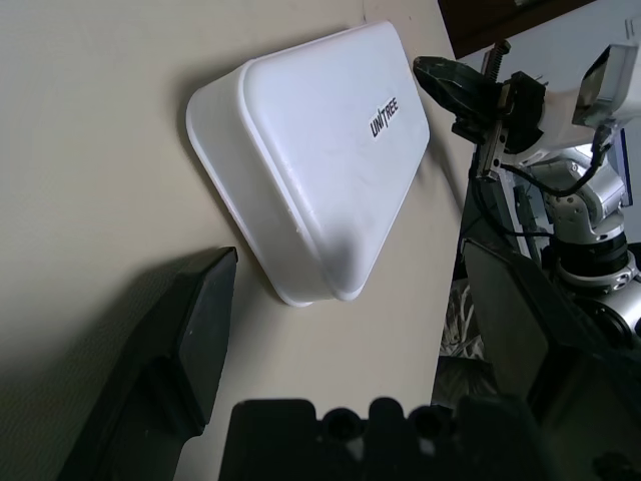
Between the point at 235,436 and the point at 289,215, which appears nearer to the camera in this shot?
the point at 235,436

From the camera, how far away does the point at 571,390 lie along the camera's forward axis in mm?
76

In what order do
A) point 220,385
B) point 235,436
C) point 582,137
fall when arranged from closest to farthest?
point 235,436
point 220,385
point 582,137

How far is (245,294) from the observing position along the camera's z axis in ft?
0.442

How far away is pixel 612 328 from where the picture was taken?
1.360 feet

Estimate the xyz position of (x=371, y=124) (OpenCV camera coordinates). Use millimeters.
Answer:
(23, -54, 180)

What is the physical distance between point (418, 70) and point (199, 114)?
0.890ft

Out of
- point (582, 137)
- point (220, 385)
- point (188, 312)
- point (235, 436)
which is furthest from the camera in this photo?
point (582, 137)

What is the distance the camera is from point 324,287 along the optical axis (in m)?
0.131

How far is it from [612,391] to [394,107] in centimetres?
17.8

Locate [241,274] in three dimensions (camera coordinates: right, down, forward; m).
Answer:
(-0.027, 0.010, 0.135)

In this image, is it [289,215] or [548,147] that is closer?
[289,215]

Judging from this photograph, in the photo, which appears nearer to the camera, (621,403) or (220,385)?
(621,403)

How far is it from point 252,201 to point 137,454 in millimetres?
75

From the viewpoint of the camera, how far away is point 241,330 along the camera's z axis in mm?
129

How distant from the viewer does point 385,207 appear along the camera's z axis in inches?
6.99

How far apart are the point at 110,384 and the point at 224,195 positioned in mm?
69

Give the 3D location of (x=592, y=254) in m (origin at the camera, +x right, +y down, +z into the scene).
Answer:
(0.284, 0.011, 0.411)

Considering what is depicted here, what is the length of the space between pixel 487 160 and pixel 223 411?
30.8 centimetres

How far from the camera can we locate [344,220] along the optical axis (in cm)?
14.1

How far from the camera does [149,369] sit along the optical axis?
74 millimetres

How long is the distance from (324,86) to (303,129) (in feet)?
0.093

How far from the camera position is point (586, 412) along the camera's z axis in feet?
0.235
